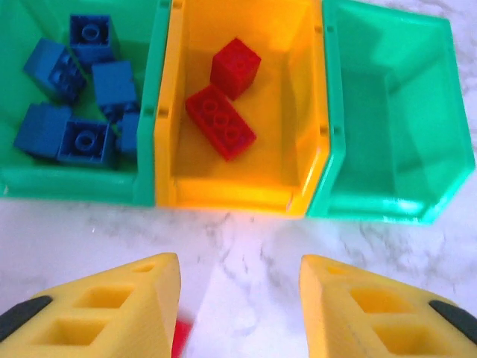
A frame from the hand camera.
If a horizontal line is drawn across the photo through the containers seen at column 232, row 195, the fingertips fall below it.
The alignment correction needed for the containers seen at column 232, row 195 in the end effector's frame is 0.7 cm left and 5.1 cm down.
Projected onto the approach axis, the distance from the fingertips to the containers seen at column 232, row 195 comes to 12.3 cm.
